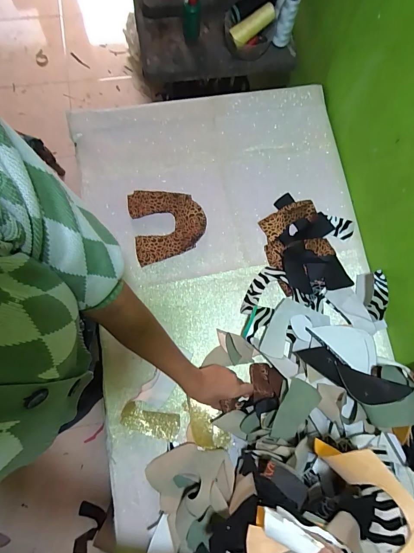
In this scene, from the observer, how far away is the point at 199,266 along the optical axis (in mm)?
690

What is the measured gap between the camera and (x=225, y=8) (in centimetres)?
82.6

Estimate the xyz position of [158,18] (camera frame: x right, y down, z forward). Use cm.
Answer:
(-12.0, -63.4, 78.8)

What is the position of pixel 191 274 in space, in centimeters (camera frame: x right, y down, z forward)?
(-3.4, -0.3, 68.7)

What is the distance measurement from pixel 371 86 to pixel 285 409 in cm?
68.2

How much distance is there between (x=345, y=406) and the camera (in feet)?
1.99

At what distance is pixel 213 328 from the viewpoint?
2.177 ft

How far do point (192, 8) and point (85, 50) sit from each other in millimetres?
1115

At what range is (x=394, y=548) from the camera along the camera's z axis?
1.114ft

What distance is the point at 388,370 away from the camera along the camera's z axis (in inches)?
23.38

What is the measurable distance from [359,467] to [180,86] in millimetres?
1120

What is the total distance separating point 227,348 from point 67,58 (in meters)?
1.66

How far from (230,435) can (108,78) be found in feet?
5.46

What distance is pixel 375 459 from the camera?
37.8 centimetres

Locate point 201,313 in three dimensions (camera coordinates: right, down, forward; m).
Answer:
(-0.011, 0.077, 0.669)

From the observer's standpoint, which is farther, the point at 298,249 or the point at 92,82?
the point at 92,82

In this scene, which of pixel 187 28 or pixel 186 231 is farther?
pixel 187 28

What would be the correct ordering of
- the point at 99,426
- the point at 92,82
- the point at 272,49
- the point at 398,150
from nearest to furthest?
the point at 398,150
the point at 272,49
the point at 99,426
the point at 92,82

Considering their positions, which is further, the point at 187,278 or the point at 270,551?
the point at 187,278

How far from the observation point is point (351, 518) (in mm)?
366

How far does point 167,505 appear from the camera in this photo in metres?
0.57

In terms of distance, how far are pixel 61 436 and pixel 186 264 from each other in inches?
40.06

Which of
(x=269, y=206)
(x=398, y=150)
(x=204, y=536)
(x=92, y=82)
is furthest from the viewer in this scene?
(x=92, y=82)
